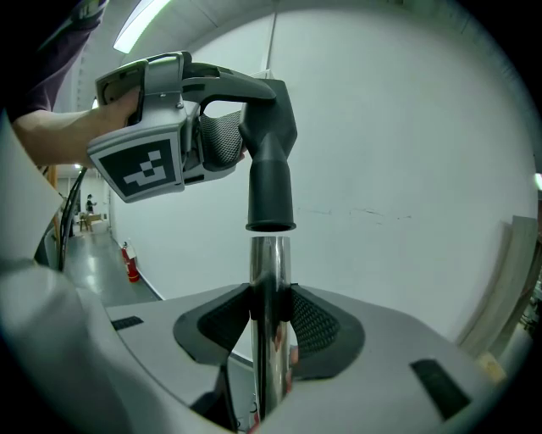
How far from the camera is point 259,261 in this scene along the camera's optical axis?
3.75 inches

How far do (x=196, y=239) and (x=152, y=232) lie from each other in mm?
434

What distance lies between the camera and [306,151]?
31.7 cm

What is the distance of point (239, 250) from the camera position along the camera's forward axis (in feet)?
1.33

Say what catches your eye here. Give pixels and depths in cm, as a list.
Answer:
- chrome vacuum wand (269, 272): 9.3 cm

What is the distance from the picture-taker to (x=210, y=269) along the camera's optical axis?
1.498 ft

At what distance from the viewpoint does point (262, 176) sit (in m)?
0.09

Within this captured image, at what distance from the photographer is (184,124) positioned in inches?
2.46

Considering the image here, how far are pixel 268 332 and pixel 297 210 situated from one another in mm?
292

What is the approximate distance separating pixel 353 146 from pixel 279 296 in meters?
0.37

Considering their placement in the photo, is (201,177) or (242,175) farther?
(242,175)

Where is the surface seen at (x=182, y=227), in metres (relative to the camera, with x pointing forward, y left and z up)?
(0.488, 0.382, -0.045)

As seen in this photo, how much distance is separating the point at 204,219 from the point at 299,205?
1.123ft

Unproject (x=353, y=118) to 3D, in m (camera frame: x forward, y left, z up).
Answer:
(0.259, -0.224, 0.269)

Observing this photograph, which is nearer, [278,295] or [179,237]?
[278,295]

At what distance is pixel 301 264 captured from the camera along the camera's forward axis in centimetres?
35.1

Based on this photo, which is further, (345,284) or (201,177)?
(345,284)

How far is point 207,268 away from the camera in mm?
461
